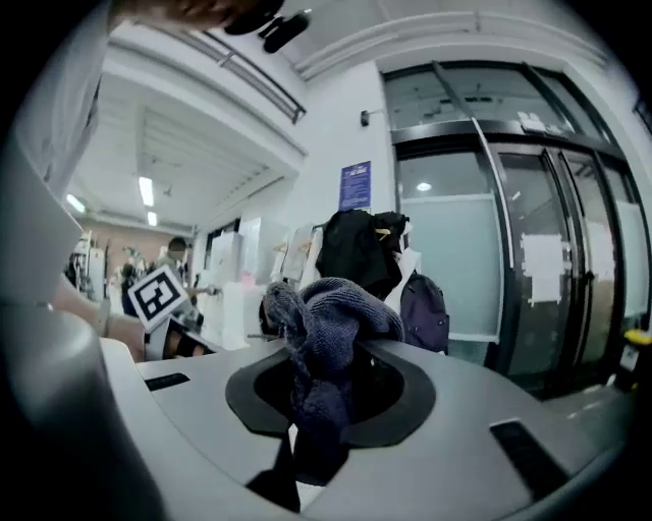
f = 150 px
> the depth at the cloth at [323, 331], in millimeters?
81
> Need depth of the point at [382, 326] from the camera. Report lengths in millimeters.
89
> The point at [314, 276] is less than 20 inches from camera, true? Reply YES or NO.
NO
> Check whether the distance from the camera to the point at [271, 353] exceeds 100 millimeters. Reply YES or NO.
NO
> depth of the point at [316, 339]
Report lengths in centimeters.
7.9
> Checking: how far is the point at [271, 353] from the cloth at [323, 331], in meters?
0.031
